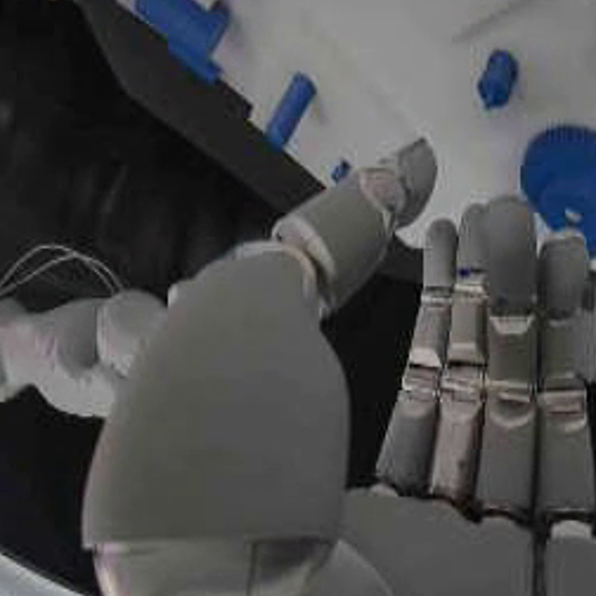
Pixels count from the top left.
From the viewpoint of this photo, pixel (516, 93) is 0.109 m away.
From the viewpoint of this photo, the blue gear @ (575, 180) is 0.102 m away.
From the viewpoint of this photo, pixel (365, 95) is 0.171 m away.
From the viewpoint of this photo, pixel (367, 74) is 0.164 m away.
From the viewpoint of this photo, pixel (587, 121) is 0.090 m away.
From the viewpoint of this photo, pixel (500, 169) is 0.159 m away.
